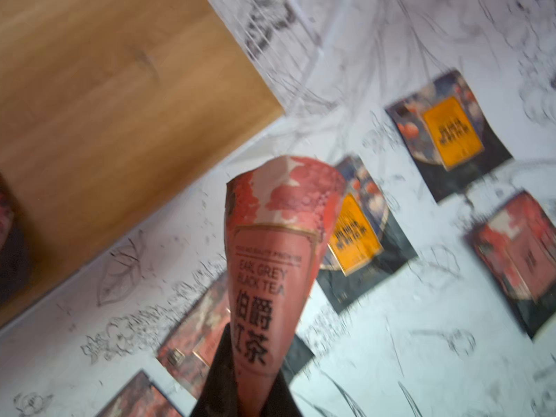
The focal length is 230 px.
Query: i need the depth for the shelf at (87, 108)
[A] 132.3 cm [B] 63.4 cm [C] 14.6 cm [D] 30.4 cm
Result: C
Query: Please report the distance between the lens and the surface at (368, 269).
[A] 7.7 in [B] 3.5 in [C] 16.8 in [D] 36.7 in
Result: A
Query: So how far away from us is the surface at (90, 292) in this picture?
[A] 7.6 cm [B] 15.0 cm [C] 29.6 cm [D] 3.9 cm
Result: B
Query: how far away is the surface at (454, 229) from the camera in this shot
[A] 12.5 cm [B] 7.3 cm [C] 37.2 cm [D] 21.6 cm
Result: D
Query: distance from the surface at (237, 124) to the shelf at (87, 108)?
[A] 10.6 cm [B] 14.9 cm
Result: A
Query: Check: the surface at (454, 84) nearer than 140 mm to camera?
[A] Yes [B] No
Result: B
